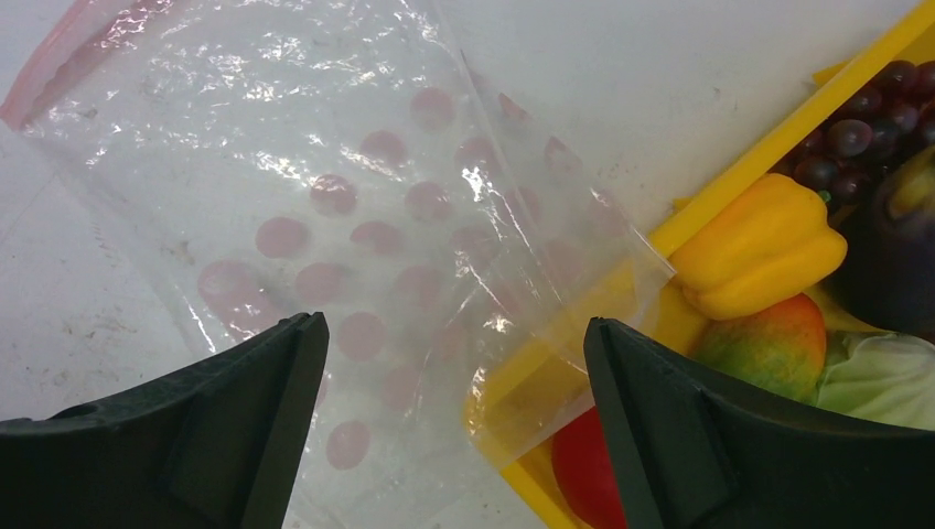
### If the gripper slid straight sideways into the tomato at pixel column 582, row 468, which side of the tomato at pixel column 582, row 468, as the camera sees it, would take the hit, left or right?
left

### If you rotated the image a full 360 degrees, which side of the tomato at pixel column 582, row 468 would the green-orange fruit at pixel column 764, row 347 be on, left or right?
right

